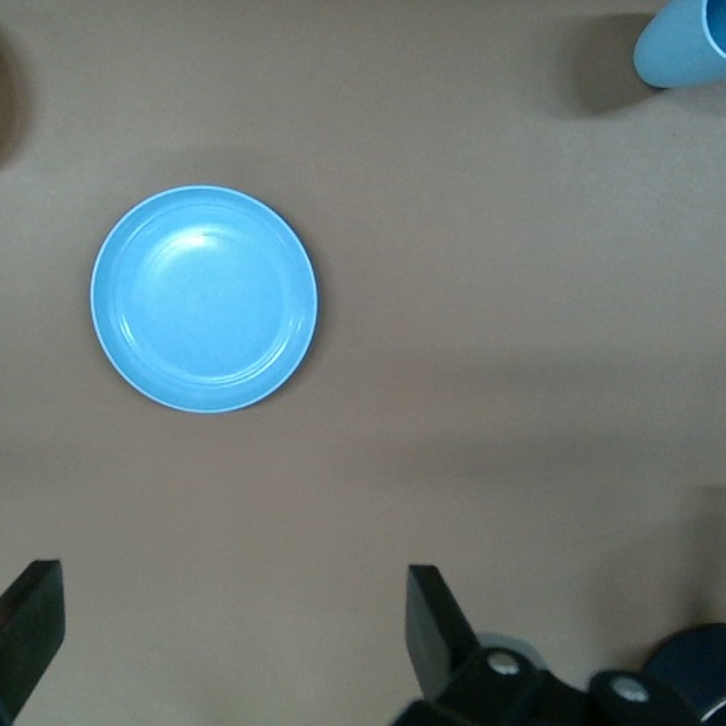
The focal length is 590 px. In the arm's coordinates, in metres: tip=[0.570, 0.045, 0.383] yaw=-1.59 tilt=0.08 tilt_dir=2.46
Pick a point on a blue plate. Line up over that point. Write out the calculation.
Blue plate: pixel (203, 286)
Where the gripper would land: (282, 360)
Error right in the image ≈ -0.070 m
Error up in the image ≈ 0.066 m
Image right, in the arm's axes = (cos(yaw), sin(yaw)) = (cos(-1.59), sin(-1.59)) = (-0.019, -1.000)
Image up, in the arm's axes = (-sin(yaw), cos(yaw)) = (1.000, -0.019)
Move = error right * image right + error up * image up = -0.070 * (-0.019, -1.000) + 0.066 * (1.000, -0.019) = (0.067, 0.069) m
New position = tip + move = (0.570, 0.045) + (0.067, 0.069) = (0.637, 0.114) m
Length of the move = sqrt(0.067^2 + 0.069^2) = 0.096 m
Lined up to begin with (within 0.02 m)? 0.096 >= 0.02, so no
